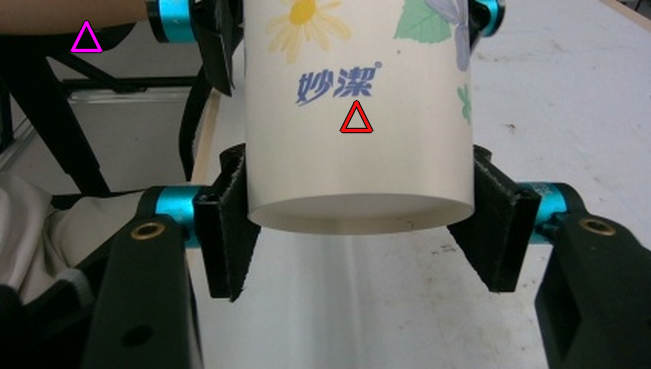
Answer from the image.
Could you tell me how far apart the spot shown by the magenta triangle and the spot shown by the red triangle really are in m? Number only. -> 0.41
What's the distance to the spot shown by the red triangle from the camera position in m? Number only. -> 0.07
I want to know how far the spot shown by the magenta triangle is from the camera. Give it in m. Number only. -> 0.35
